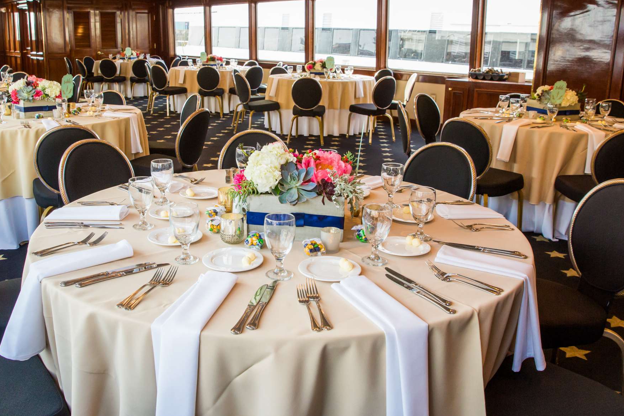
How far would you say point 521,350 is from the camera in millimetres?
1863

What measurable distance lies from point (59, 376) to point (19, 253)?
2737 millimetres

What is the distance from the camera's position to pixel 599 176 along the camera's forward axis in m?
3.95

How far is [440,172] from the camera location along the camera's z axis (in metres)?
3.21

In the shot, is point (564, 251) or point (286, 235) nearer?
point (286, 235)

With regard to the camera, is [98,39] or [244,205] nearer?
[244,205]

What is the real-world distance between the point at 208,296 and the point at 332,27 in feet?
38.6

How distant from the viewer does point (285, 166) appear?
1.93 metres

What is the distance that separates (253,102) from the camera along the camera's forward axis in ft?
29.8

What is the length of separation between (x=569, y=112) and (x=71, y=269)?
15.3 feet

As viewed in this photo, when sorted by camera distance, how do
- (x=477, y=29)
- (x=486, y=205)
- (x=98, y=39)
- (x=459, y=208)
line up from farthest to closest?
(x=98, y=39) > (x=477, y=29) > (x=486, y=205) > (x=459, y=208)

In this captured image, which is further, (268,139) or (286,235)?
(268,139)

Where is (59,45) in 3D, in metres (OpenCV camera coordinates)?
(-7.61, -4.92, 16.00)

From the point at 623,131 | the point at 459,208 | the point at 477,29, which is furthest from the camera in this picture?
the point at 477,29

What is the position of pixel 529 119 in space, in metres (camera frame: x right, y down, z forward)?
(1.92, -0.79, 5.04)

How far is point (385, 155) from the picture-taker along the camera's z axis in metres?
7.98

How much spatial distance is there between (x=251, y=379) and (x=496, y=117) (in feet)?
14.2

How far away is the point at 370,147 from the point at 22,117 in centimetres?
535

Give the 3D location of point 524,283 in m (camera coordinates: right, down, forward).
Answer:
(0.67, 0.24, 1.82)

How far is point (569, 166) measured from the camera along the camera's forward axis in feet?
15.0

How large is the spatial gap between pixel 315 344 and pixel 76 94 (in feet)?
26.6

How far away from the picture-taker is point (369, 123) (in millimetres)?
9150

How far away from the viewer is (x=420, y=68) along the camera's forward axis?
11190 mm
